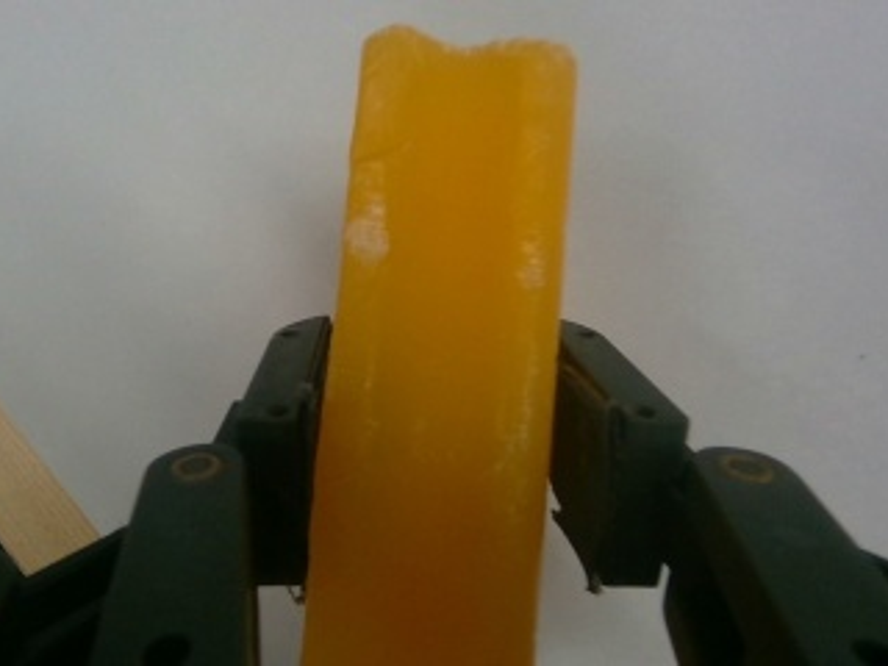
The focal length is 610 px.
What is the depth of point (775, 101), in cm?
14.2
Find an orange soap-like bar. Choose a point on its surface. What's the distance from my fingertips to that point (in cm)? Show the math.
Where the fingertips would meet: at (429, 367), depth ≈ 11.2 cm
Orange soap-like bar: at (437, 400), depth ≈ 7.9 cm
Forward = object depth - fingertip depth = 7.9 - 11.2 = -3.3 cm
Right of the fingertips ≈ -0.2 cm
Down from the fingertips ≈ 0.2 cm
Total distance = sqrt(forward^2 + right^2 + down^2) = sqrt((-3.3)^2 + (-0.2)^2 + 0.2^2) = 3.3 cm
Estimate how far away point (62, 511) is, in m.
0.149
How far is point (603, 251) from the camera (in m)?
0.142
